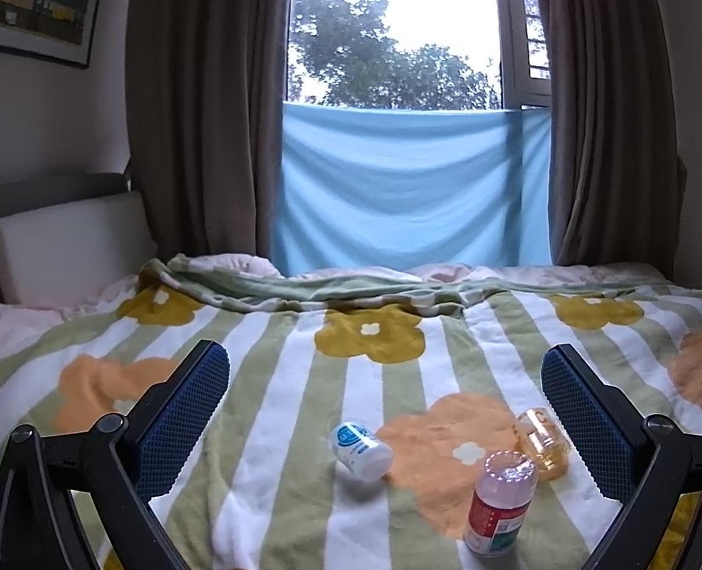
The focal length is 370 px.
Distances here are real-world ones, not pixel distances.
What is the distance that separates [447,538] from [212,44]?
63.46 inches

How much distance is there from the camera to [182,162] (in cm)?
131.0

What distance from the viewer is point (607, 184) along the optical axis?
3.857 ft

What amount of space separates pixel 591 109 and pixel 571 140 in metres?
0.150

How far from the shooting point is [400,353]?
2.537 ft

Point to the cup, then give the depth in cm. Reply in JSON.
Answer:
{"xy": [543, 442], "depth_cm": 41.8}

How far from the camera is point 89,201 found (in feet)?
3.015

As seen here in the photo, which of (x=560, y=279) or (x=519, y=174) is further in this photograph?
(x=519, y=174)

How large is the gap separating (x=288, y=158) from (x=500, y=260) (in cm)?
92.1

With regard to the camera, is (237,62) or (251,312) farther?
(237,62)

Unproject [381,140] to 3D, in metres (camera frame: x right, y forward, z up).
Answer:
(0.110, 1.327, 0.536)

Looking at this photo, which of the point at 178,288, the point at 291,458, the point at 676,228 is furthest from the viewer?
the point at 676,228

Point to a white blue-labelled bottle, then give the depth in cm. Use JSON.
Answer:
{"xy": [361, 452], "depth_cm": 44.9}

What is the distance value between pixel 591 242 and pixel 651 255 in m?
0.326

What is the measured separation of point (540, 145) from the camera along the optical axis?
128.5 centimetres

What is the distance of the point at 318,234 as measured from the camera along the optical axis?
138.3cm

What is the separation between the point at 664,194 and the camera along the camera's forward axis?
108.2 cm

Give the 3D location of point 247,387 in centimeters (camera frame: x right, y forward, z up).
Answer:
(-18.6, 63.5, -18.3)

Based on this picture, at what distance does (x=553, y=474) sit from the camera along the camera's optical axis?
1.293 ft
